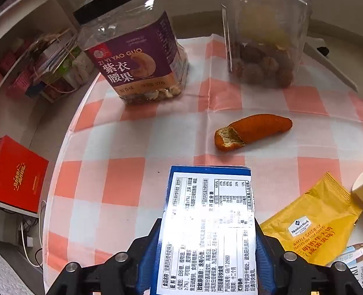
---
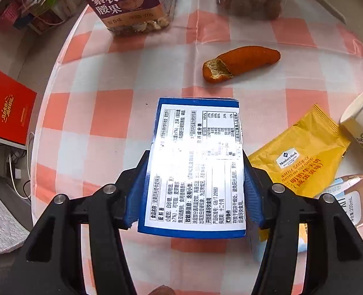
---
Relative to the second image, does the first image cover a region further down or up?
up
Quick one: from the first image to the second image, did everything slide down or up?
up
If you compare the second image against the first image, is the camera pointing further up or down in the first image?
up
